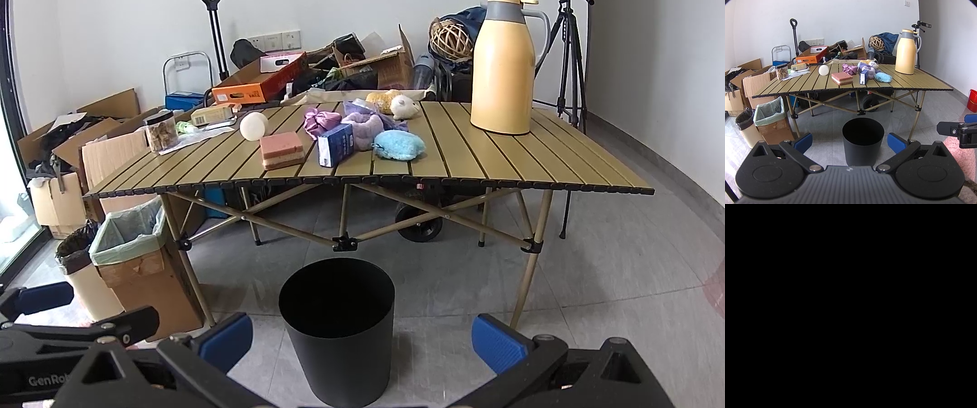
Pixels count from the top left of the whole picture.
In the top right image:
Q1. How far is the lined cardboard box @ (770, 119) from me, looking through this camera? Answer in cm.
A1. Somewhere near 58 cm.

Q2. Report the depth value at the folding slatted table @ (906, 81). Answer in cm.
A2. Looks like 60 cm.

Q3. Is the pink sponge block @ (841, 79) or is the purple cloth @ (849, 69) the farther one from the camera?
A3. I think the purple cloth.

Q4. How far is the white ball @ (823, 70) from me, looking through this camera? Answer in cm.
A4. It's about 65 cm away.

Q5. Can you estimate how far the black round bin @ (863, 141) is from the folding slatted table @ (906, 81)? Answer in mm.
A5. I'd say 477 mm.

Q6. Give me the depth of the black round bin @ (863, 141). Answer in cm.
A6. I'd estimate 78 cm.

